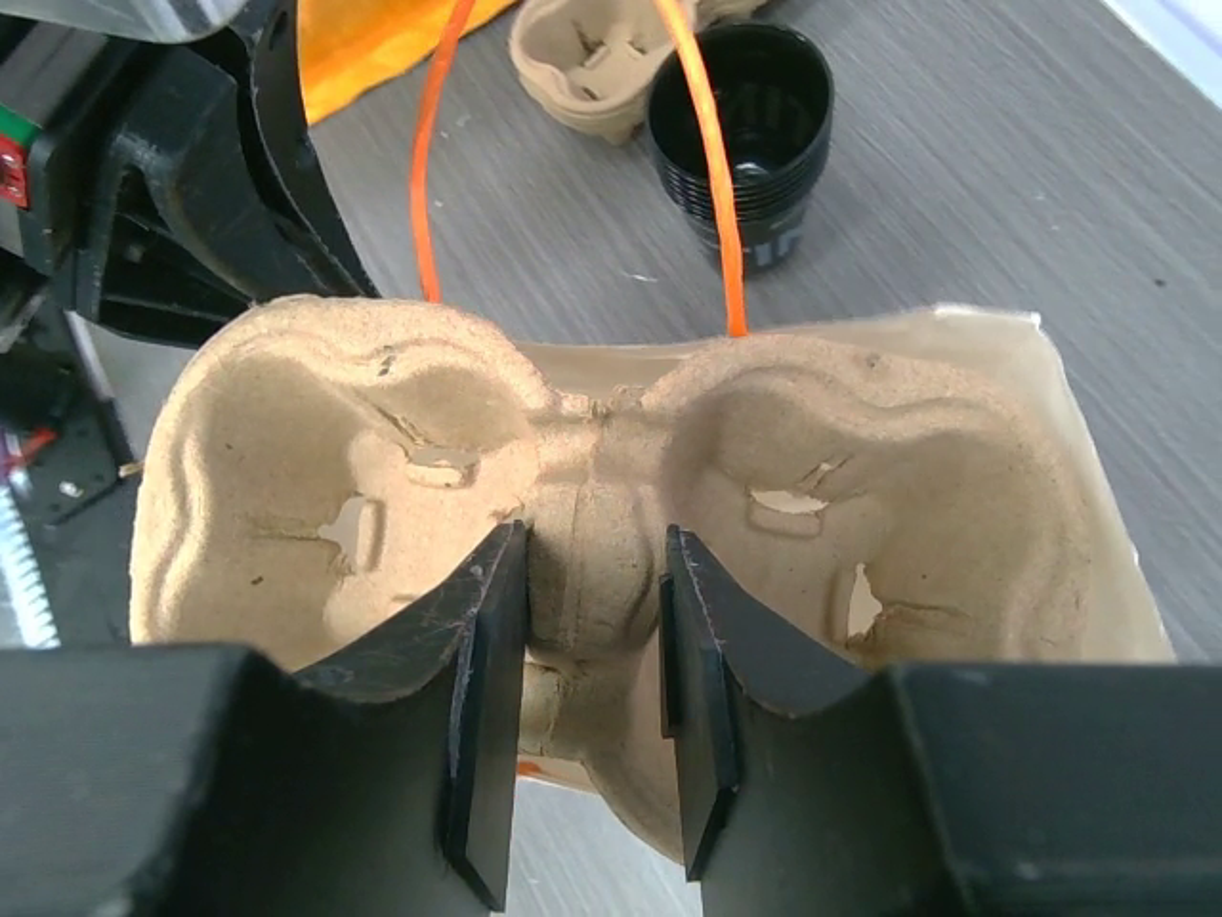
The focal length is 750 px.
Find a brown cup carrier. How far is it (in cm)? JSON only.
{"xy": [340, 444], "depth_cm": 19.0}
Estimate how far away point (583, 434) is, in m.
0.147
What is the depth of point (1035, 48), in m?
0.458
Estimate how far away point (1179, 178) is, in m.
0.424
